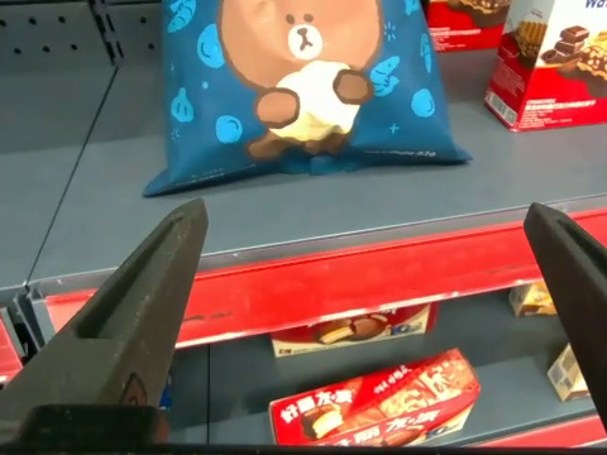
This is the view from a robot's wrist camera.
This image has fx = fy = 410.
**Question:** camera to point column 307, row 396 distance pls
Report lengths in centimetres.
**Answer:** ~49.6 centimetres

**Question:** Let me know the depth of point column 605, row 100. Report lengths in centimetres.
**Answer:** ~29.5 centimetres

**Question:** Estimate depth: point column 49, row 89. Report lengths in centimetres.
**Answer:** ~40.3 centimetres

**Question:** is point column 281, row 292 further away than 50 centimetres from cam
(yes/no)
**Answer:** no

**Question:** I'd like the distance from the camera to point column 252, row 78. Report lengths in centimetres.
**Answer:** ~23.4 centimetres

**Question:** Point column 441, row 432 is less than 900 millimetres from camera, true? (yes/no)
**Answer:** yes

